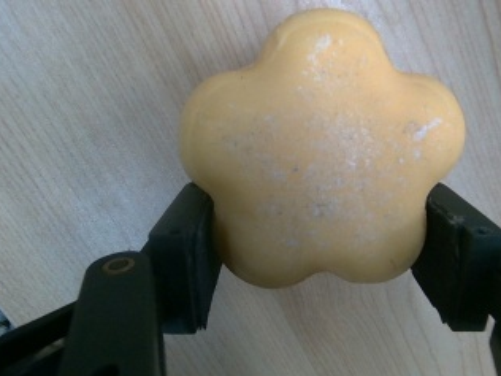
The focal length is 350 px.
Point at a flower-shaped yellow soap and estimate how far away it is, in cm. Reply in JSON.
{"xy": [322, 134], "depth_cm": 6.8}
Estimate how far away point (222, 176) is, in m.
0.07
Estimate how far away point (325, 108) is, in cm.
6.7
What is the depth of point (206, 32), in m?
0.09
